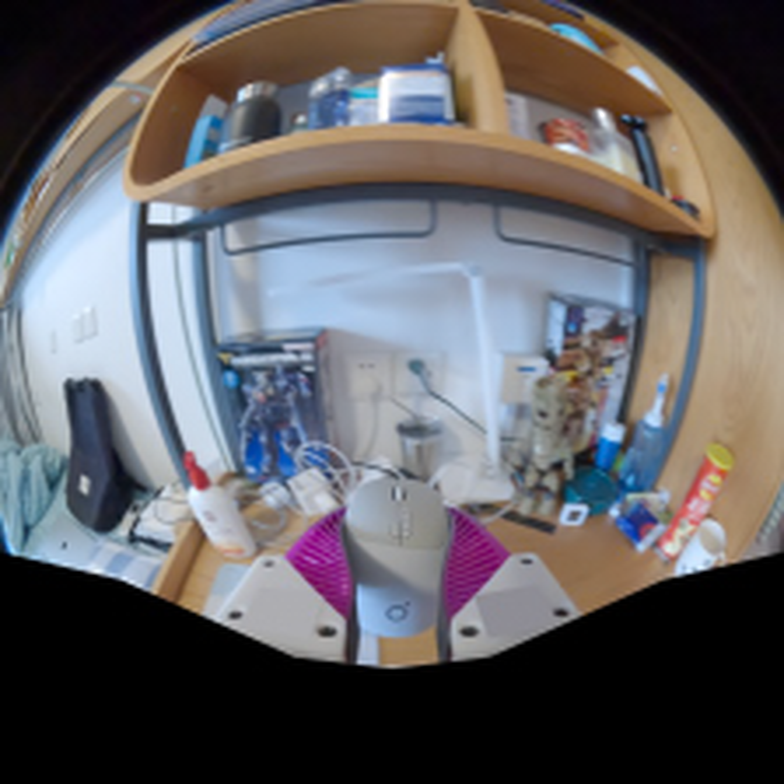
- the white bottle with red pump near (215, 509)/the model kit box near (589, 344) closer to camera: the white bottle with red pump
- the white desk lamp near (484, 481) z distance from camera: 56cm
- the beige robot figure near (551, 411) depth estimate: 47cm
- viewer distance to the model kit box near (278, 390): 49cm
